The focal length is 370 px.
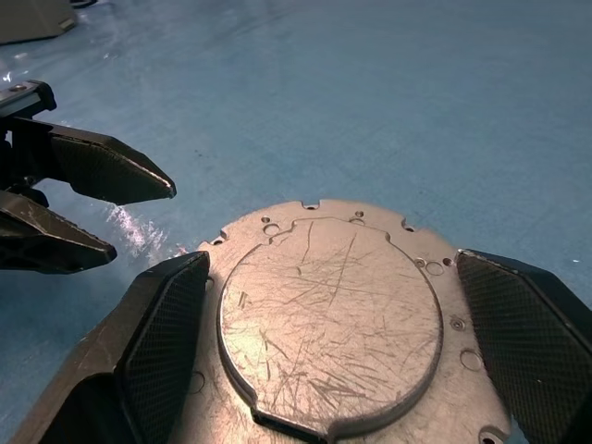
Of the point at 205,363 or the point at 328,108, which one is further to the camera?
the point at 328,108

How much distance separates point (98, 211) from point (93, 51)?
35.1 cm

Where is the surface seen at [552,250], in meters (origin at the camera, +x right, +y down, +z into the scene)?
(0.108, 0.012, 0.150)

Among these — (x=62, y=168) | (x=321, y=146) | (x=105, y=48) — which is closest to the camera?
(x=62, y=168)

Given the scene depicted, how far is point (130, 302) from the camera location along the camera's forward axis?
0.229ft

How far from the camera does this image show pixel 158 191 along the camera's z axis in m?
0.140

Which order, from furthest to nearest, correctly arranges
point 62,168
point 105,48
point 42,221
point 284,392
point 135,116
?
point 105,48 → point 135,116 → point 62,168 → point 42,221 → point 284,392

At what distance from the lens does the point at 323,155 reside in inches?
8.87

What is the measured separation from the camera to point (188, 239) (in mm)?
191

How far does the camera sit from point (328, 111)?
26.3 centimetres

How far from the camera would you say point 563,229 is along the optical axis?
0.511 ft

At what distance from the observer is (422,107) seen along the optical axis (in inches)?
9.53

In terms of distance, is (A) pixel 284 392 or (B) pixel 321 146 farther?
(B) pixel 321 146

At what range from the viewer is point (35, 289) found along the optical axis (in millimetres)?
181

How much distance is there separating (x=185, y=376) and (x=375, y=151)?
174 millimetres

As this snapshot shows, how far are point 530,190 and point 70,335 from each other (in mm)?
223

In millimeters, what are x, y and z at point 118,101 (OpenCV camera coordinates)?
(-162, -112, 337)

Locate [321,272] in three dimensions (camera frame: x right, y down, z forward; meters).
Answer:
(0.008, 0.014, 0.097)

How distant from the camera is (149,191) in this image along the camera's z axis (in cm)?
14.2

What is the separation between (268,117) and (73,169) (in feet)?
0.500

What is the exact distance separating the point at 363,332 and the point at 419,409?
1.9 centimetres

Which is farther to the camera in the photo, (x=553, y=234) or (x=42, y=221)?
(x=553, y=234)

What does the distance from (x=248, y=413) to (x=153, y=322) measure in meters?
0.029
